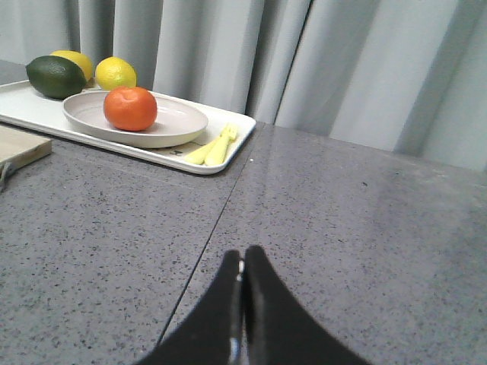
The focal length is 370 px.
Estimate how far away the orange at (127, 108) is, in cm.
47.5
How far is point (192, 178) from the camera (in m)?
0.43
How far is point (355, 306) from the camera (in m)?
0.28
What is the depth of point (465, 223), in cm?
45.2
